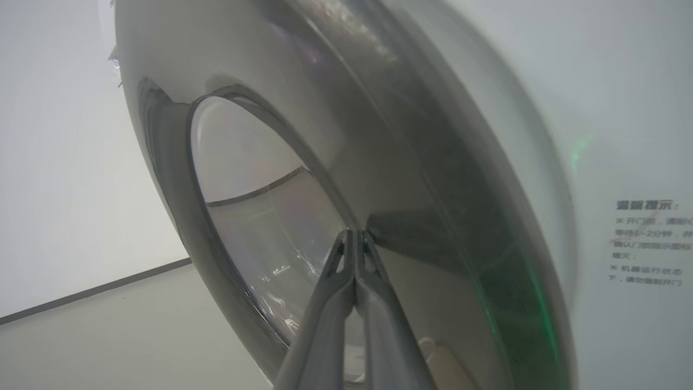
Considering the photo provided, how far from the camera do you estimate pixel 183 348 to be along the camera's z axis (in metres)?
0.919

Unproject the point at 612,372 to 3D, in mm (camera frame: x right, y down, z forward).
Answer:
(178, 104, 163)

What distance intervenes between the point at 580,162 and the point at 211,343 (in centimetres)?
109.3

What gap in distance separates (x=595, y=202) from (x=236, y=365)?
0.934 meters

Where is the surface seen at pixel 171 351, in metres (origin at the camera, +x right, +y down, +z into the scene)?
(-0.594, 0.467, 0.903)

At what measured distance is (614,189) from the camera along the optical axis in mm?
126

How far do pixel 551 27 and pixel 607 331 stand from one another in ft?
0.578

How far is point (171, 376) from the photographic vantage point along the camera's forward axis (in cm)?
83.8

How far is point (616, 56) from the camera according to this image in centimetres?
10.3

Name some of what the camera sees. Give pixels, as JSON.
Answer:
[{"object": "door", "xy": [260, 82]}]

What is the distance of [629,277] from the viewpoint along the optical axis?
13.6 centimetres

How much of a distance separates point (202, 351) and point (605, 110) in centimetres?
111.7

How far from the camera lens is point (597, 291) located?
153mm

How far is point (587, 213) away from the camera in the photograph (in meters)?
0.141

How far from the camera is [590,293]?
0.515 feet
